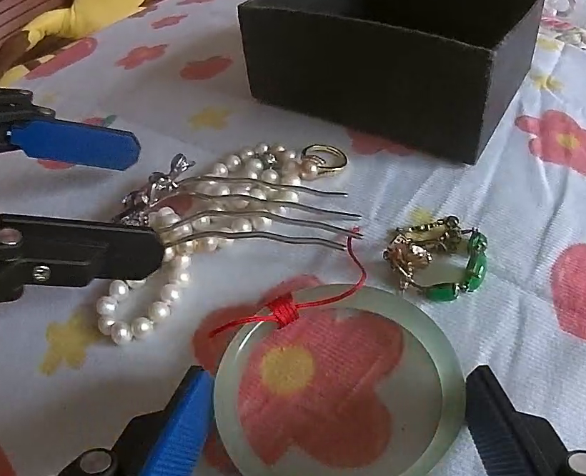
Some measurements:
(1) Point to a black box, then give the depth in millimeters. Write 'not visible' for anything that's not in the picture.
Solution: <392, 61>, 167 millimeters
